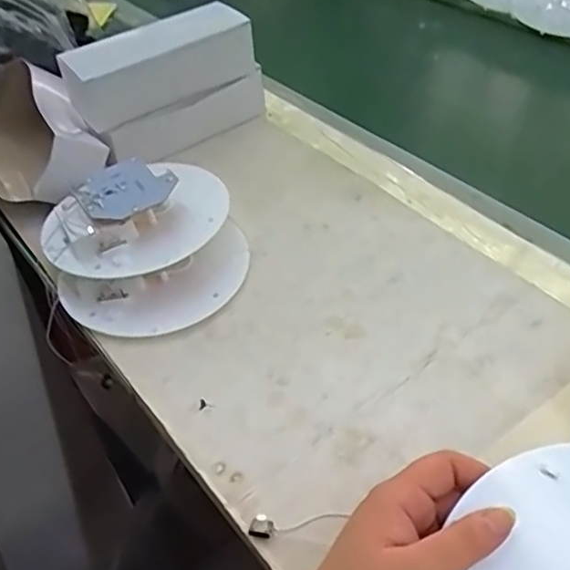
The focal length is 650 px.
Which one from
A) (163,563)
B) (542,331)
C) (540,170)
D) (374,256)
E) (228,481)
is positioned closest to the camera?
(228,481)

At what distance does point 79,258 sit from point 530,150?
16.29 inches

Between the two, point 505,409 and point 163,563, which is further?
point 163,563

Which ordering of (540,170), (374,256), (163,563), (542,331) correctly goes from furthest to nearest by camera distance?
(163,563), (540,170), (374,256), (542,331)

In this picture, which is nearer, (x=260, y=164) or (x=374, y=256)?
(x=374, y=256)

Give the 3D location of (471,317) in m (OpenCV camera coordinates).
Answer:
(0.132, 0.023, 0.464)

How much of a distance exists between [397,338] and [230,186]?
21.9cm

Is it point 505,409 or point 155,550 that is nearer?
point 505,409

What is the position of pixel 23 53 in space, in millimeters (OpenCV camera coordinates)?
(-249, -220, 614)

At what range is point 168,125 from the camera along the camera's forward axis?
0.61 m

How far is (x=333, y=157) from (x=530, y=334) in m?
0.25

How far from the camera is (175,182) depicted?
0.51 metres

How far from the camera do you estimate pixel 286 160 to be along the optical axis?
0.61 m

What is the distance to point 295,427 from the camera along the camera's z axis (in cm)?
41.7

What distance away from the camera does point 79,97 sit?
0.56 m

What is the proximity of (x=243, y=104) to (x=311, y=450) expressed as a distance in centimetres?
37.4

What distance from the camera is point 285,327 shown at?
1.561 feet

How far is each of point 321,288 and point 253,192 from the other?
0.13m

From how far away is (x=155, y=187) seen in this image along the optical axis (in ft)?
1.65

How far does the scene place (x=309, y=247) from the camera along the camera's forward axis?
535 mm

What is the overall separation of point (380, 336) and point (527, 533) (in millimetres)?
184

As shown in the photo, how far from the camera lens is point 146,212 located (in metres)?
0.49

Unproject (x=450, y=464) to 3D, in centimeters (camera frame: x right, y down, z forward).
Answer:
(8.2, 8.9, 32.1)
